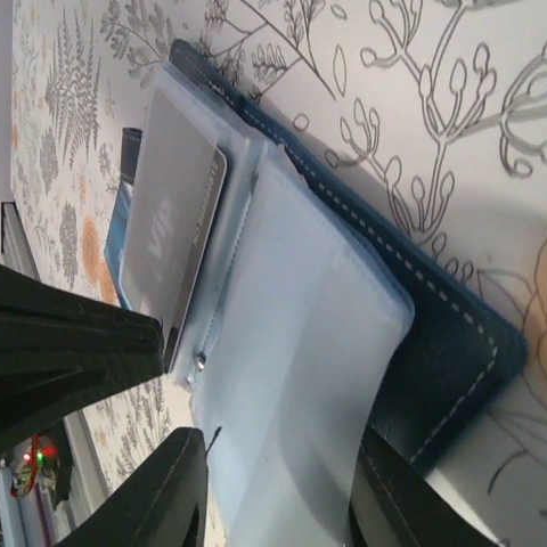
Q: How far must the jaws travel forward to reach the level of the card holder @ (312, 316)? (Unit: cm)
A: 1.9 cm.
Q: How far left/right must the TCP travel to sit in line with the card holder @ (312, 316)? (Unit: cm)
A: Right 0.7 cm.
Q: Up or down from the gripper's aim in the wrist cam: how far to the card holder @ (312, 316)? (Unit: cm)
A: Up 2.0 cm.
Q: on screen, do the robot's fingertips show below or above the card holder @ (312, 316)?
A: Below.
